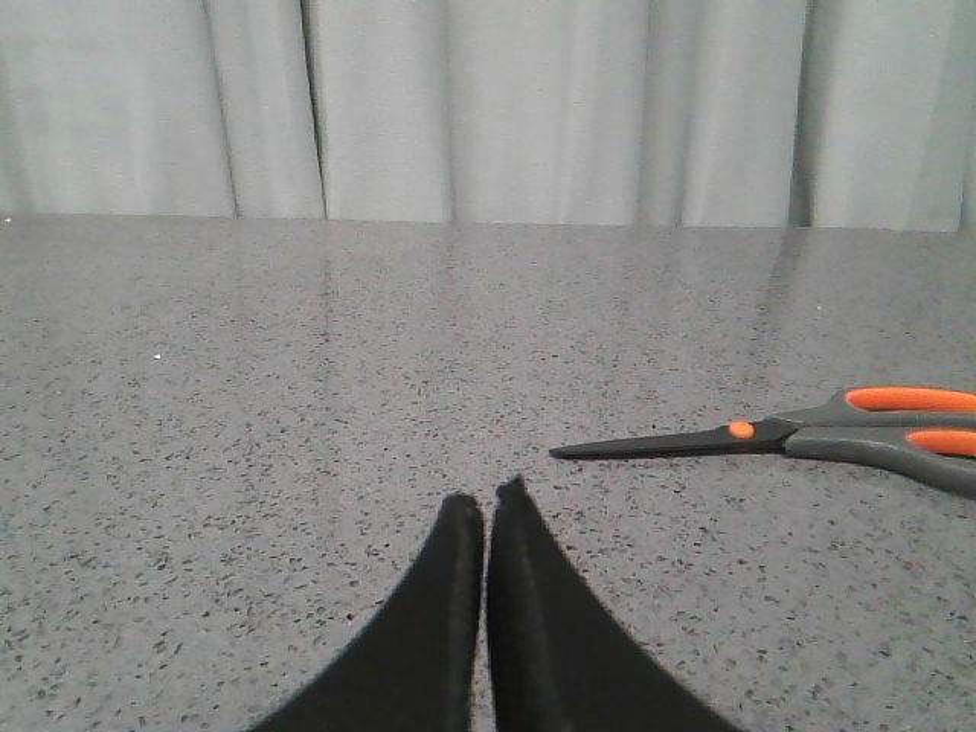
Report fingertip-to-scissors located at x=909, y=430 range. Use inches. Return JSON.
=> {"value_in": 10.4}
